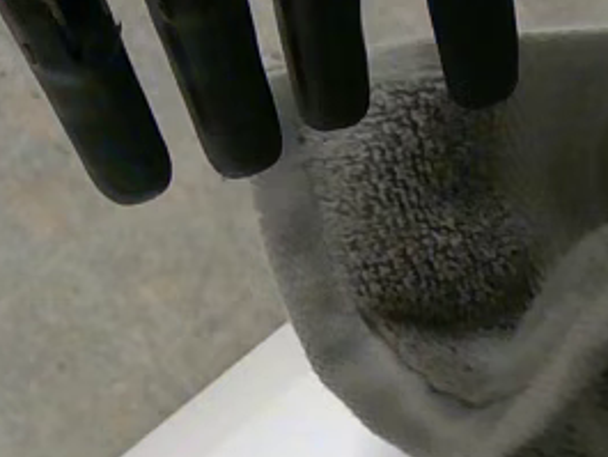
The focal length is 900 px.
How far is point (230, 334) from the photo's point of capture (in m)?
0.609

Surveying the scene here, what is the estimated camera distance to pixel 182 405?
604mm

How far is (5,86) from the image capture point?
58.5 centimetres

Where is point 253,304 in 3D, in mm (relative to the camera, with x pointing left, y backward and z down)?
(32, -611, 51)

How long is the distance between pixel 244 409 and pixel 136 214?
0.170m

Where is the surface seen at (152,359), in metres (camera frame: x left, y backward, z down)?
(0.096, -0.603, 0.086)

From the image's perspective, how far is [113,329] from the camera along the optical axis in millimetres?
598

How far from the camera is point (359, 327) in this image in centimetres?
21.0

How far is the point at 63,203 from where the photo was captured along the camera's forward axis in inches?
23.29

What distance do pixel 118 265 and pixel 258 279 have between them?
0.087 m

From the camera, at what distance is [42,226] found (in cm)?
59.0

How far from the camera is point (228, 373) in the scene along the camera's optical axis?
1.962 feet

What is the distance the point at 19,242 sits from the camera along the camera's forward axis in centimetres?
58.8

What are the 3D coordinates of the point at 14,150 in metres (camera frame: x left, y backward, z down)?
(0.169, -0.587, -0.044)

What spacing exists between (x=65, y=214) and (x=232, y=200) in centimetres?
10.1
